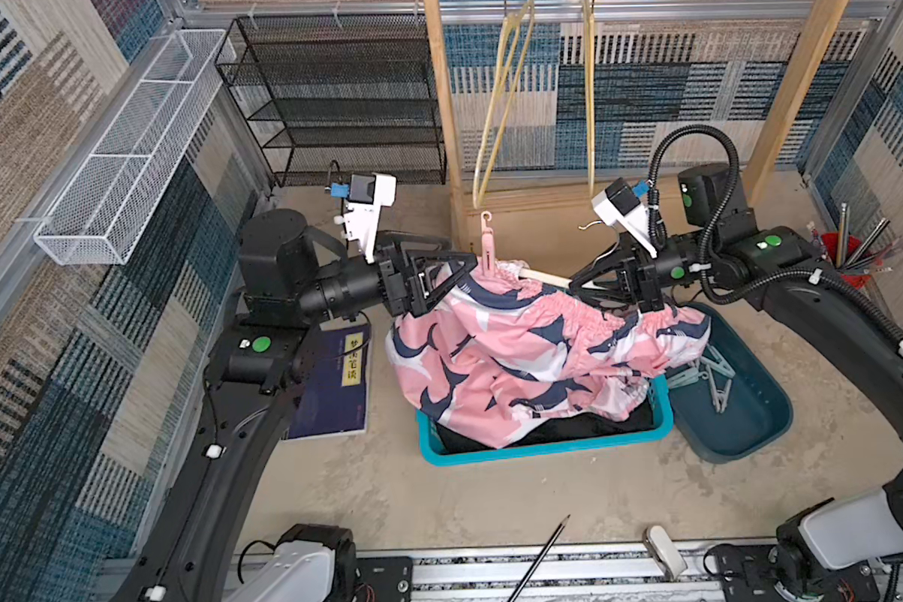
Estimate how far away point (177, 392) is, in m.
0.946
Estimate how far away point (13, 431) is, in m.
0.643
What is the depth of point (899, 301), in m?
1.003
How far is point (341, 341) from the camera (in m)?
0.964
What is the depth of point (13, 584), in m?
0.641
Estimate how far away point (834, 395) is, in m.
0.921
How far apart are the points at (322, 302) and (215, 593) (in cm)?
24.7
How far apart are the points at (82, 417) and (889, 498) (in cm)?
92.5
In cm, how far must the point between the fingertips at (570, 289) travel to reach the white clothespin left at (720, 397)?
37.8
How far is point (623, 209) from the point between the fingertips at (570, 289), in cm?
12.3
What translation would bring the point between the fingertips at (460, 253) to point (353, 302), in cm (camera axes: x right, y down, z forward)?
-10.3, 4.7, -6.6
